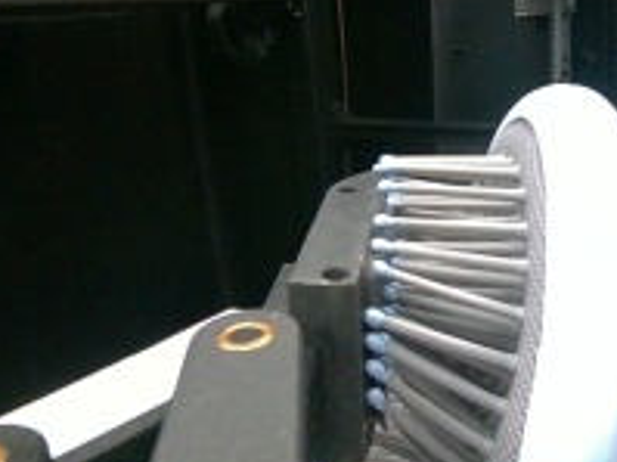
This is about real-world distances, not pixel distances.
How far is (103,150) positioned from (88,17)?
0.24m

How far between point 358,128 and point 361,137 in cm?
2.4

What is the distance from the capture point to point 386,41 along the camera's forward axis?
150.7cm

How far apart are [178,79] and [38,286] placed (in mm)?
478

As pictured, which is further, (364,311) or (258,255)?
(258,255)

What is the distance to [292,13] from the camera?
60.81 inches

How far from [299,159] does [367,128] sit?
215 mm

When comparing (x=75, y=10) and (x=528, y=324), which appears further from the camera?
(x=75, y=10)

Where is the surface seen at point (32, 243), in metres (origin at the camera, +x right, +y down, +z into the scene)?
(-0.476, 0.020, 1.315)

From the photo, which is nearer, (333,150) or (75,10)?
(75,10)

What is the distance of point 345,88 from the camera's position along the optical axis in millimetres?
1596

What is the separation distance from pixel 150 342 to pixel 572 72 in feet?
4.62

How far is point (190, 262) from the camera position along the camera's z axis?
5.071 ft

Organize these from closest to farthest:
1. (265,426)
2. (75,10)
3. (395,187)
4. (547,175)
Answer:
(265,426) → (547,175) → (395,187) → (75,10)

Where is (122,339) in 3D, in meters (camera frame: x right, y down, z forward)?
(-0.362, 0.217, 1.466)

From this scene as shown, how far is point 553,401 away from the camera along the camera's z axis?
0.235ft

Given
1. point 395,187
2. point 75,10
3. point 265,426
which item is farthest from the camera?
point 75,10

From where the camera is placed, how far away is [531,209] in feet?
0.29

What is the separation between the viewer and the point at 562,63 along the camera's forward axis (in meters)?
1.95

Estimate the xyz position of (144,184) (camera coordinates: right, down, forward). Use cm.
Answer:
(-31.9, -9.5, 144.3)

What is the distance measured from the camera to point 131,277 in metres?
1.46

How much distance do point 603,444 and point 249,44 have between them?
5.022 feet

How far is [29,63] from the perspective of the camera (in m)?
1.25
